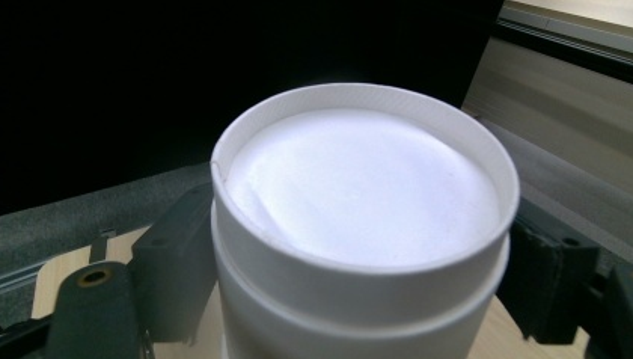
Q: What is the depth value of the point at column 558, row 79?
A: 1.22 metres
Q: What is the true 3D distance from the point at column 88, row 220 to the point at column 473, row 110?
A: 1.83 metres
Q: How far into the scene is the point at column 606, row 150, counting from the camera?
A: 1.16 metres
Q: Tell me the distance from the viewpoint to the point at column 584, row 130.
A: 1.20 metres
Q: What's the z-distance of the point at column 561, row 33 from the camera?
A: 1.12 metres
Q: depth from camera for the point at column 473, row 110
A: 1.55 metres
